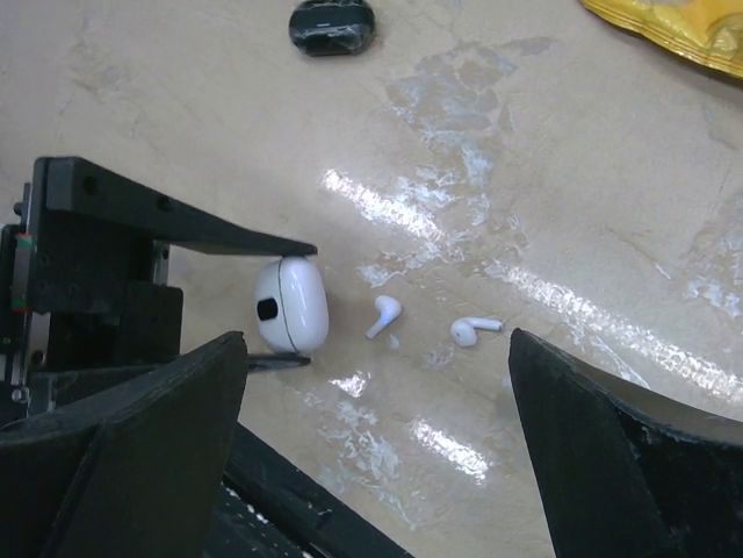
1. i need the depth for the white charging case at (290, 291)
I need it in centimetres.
24.1
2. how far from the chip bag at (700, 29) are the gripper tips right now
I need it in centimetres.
26.8
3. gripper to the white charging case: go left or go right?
left
